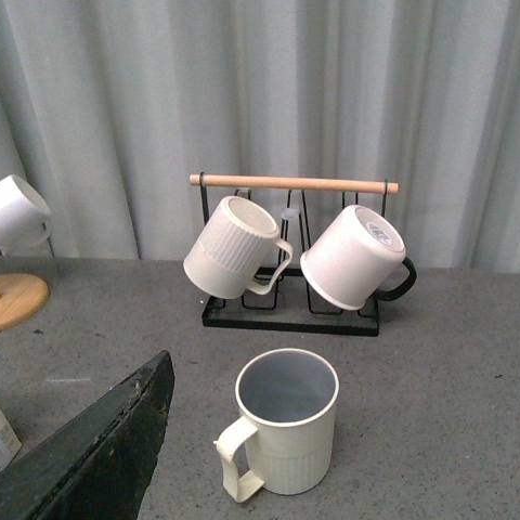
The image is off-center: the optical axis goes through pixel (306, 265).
from the fingertips to the smooth white mug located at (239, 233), what's the x, y, z offset in inches? axes are x right, y down, z forward. Answer: [-3.1, -2.2, 14.2]
Report the 3D vector pointing from the gripper's fingertips to the cup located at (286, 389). Axes: x right, y down, z forward. Units: inches. Answer: [-1.1, 3.7, 12.0]
Along the camera's axes (x right, y down, z forward), how many inches is the wooden bar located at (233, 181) from the gripper's fingertips in x, in y, and in z? Make each value positive if it lies on that axis's positive side of the fingertips. Answer: [-3.8, -4.9, 16.6]
